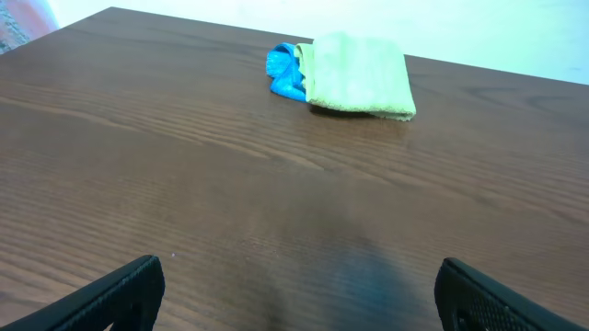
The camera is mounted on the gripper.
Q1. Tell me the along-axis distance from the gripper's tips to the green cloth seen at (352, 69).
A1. It's 12.8 in.

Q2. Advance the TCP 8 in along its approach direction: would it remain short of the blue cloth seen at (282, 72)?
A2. yes

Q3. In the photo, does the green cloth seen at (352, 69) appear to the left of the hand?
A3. no

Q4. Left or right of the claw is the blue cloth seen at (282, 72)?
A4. Should be left.

